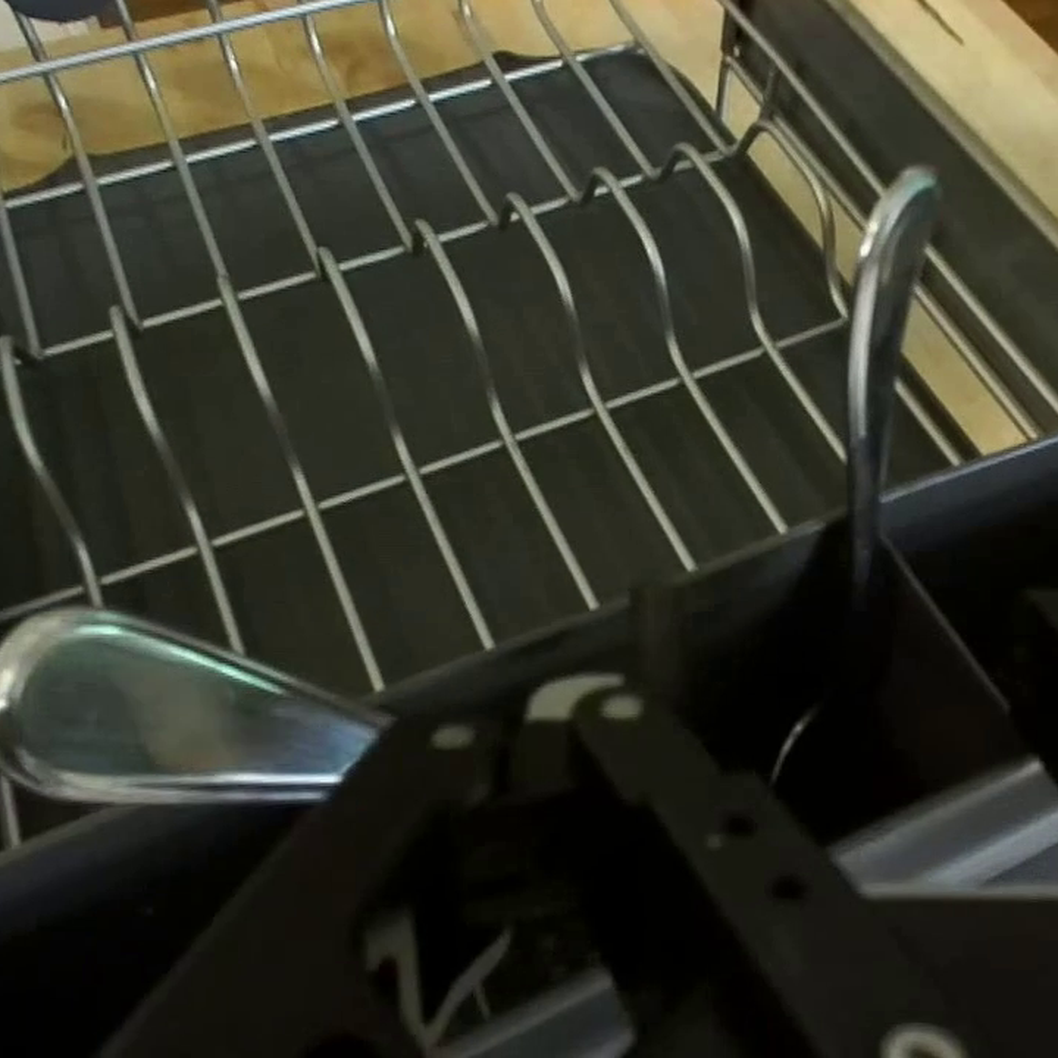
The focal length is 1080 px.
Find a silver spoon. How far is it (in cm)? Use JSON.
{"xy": [131, 717], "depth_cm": 11.8}
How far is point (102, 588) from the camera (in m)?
0.293
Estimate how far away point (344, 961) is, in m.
0.085
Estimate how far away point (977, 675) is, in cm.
18.3
